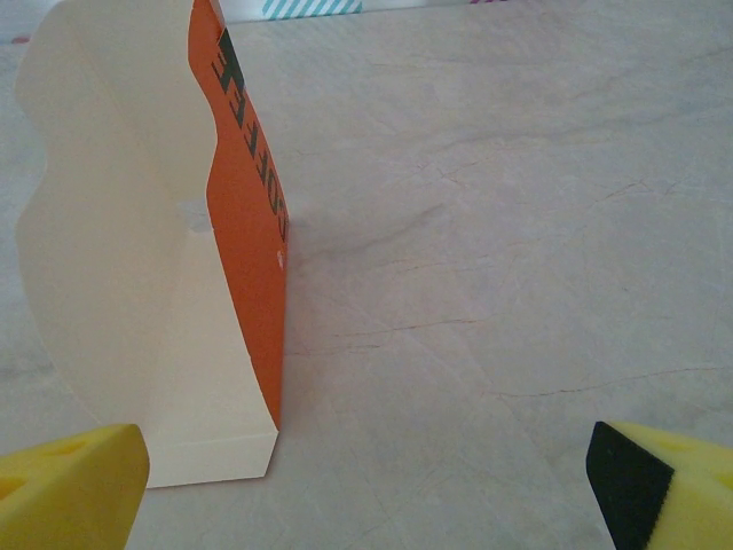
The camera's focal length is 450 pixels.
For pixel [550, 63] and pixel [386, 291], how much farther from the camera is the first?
about 10.6cm
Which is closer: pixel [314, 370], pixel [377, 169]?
pixel [314, 370]
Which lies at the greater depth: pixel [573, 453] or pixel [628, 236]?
pixel [628, 236]
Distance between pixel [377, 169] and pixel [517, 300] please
about 11.1cm
